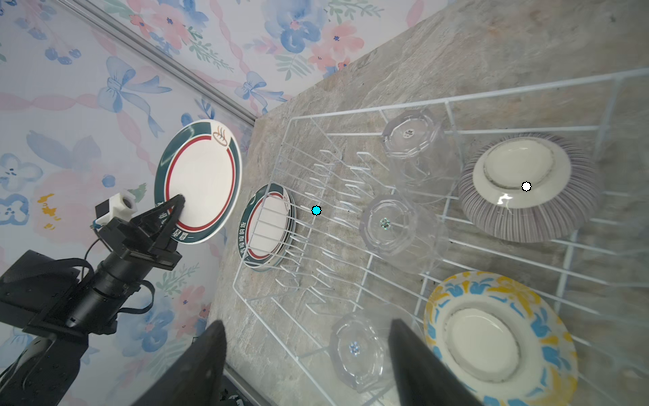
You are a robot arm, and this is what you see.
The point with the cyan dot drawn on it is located forty centimetres from the end effector's fingertips.
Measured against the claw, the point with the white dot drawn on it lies right.
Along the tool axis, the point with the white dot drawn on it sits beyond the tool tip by twelve centimetres.
